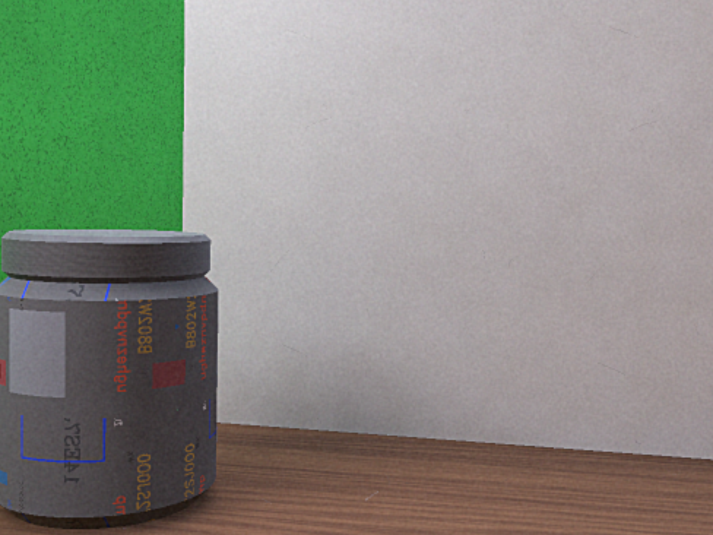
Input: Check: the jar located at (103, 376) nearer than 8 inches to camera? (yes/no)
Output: no
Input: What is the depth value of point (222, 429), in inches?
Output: 17.0 inches
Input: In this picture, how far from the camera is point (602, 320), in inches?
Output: 15.3 inches
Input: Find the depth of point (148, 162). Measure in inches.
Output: 29.6 inches
